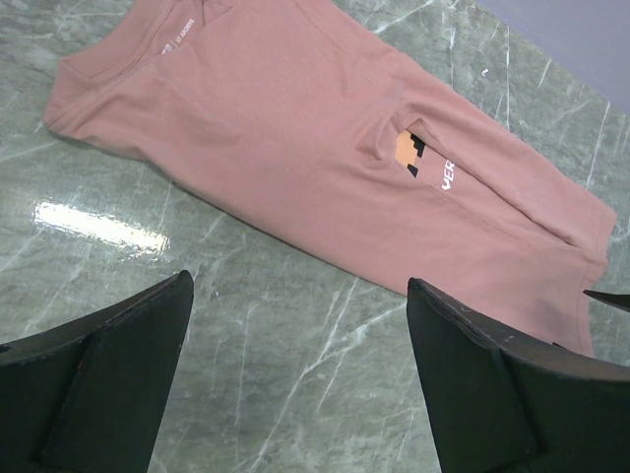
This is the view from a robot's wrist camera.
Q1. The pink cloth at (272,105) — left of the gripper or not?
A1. Yes

